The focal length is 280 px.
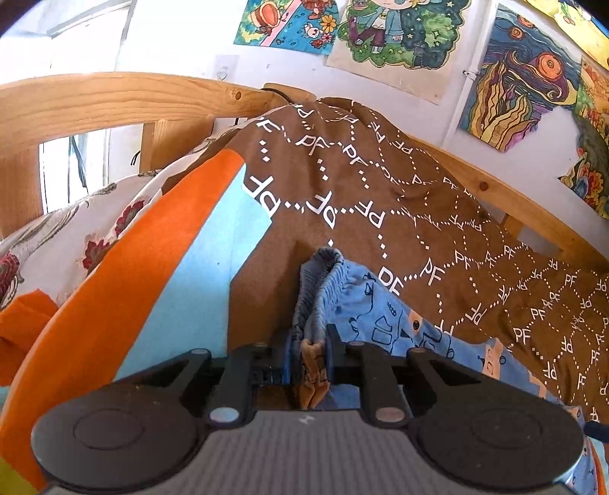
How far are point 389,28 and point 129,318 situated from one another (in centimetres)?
67.3

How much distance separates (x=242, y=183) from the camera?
0.538 ft

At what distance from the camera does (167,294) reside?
0.104 metres

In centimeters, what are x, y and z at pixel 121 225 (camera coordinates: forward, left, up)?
(15.3, 11.9, 2.5)

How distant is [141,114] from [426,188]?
0.376 meters

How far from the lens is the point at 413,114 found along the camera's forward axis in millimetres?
511

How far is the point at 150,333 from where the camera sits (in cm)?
9.4

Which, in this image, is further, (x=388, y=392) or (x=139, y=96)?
(x=139, y=96)

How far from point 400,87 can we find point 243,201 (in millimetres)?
527

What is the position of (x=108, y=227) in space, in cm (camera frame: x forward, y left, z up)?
(15.7, 13.5, 2.6)

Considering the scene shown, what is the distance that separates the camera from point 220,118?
37.5 centimetres

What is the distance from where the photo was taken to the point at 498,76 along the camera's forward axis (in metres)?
0.404

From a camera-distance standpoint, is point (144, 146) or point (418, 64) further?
point (418, 64)

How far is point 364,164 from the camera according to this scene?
0.303 metres

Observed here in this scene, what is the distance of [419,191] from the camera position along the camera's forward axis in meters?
0.365

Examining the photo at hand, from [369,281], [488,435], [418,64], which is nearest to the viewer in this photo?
[488,435]

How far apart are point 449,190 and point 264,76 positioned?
0.482 meters

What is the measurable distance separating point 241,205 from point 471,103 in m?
0.579

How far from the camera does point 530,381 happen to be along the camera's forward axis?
0.245 m

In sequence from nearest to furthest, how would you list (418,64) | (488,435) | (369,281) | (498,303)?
1. (488,435)
2. (369,281)
3. (498,303)
4. (418,64)

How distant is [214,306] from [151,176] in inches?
7.26

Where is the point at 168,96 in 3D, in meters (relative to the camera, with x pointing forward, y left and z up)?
(0.239, 0.149, 0.182)

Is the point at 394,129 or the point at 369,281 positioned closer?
the point at 369,281
